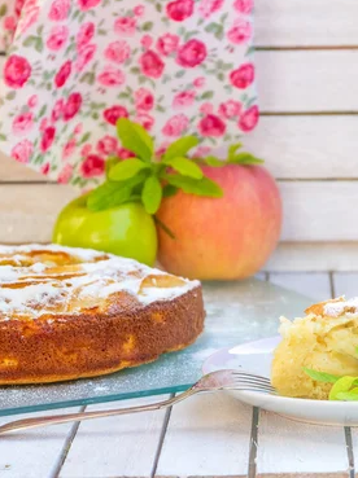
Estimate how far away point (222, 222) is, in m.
1.452
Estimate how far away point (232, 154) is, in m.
1.477
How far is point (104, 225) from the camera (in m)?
1.424
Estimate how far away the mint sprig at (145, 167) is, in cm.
144.8
